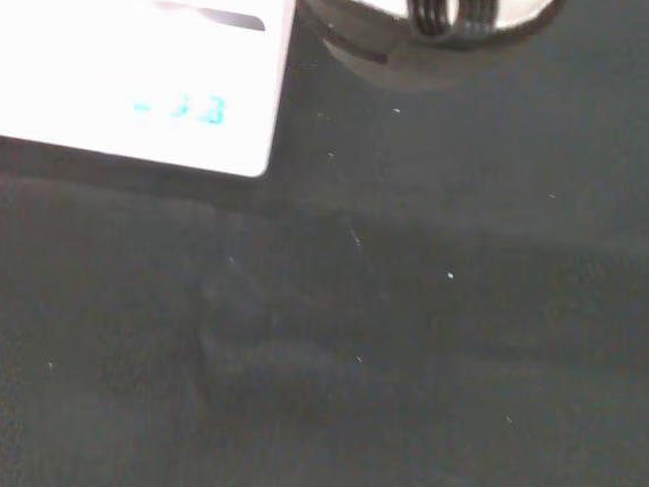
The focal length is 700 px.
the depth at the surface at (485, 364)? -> Maybe 33.8 cm.
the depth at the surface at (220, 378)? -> Maybe 32.7 cm.
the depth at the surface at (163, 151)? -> Maybe 34.4 cm.
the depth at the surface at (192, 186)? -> Maybe 34.5 cm.
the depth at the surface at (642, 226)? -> Maybe 36.0 cm.
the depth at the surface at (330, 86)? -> Maybe 36.2 cm.
